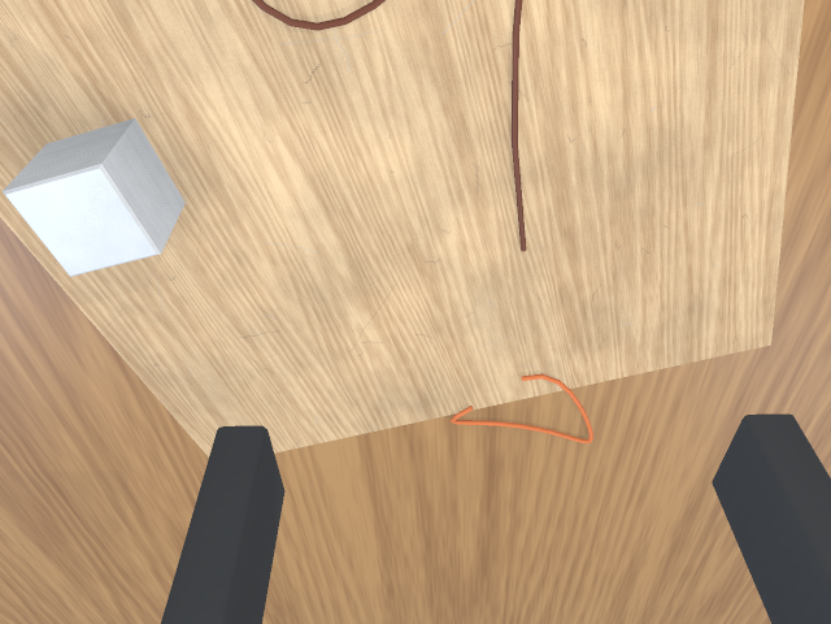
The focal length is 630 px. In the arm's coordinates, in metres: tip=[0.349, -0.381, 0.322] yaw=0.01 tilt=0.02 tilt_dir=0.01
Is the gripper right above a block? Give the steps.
Block: pixel (98, 198)
Where the gripper would land: (430, 8)
Error right in the picture ≈ -0.145 m
Error up in the picture ≈ -0.058 m
Picture right, in the arm's axes = (cos(yaw), sin(yaw)) = (cos(0.01), sin(0.01)) = (1.000, 0.010)
Picture up, in the arm's axes = (-sin(yaw), cos(yaw)) = (-0.010, 1.000)
Move = error right × picture right + error up × picture up = -0.145 × (1.000, 0.010) + (-0.058) × (-0.010, 1.000) = (-0.144, -0.059) m
Goal = tip + move = (0.349, -0.381) + (-0.144, -0.059) = (0.205, -0.440) m
Distance to move = √((-0.144)² + (-0.059)²) = 0.156 m
Lined up (within 0.02 m)? 0.156 ≥ 0.02, so no
